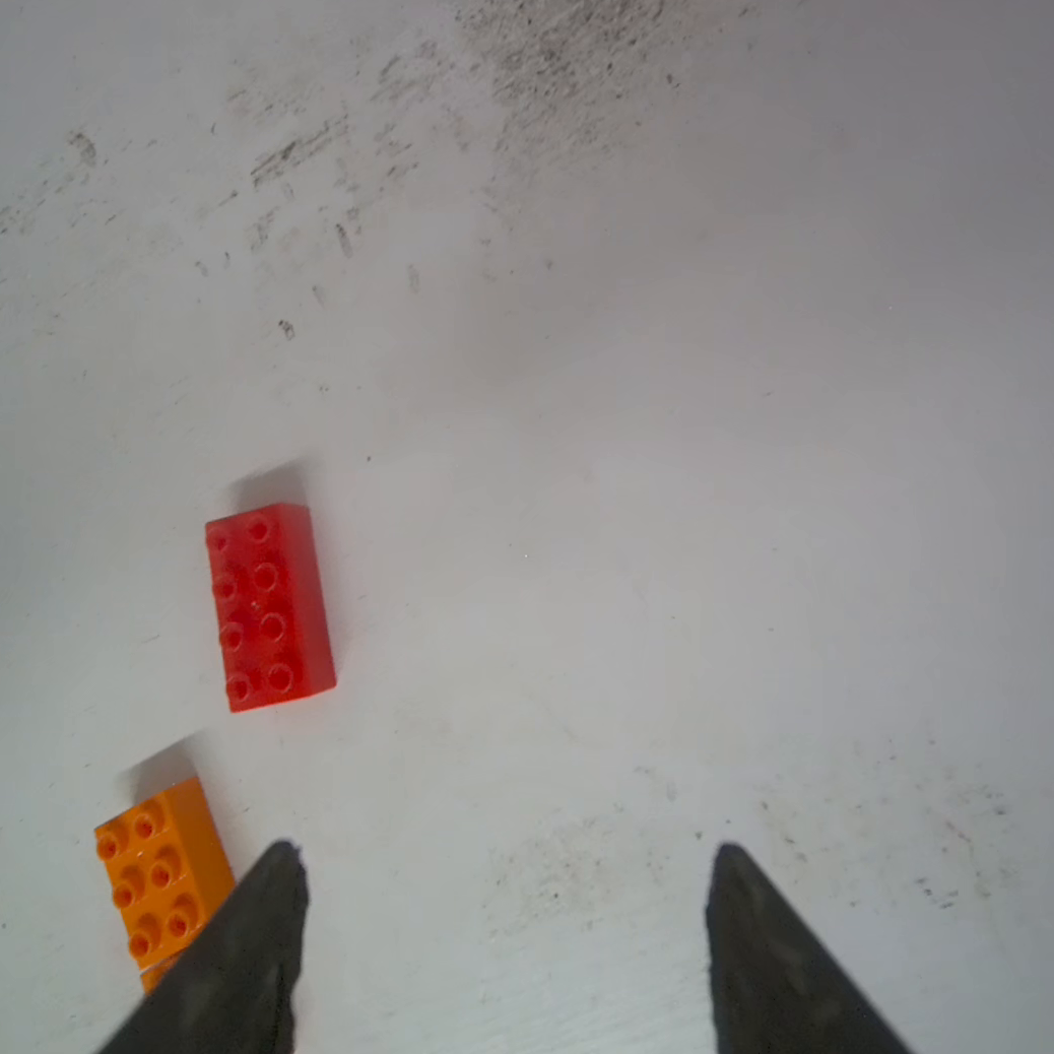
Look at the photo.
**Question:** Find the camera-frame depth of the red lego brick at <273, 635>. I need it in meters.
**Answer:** The depth is 0.236 meters.

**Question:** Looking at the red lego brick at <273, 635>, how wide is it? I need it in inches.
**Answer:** It's about 1.5 inches across.

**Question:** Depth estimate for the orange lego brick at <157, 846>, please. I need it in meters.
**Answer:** It's 0.240 meters away.

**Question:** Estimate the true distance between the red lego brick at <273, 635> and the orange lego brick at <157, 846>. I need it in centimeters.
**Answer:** Estimated: 8.2 centimeters.

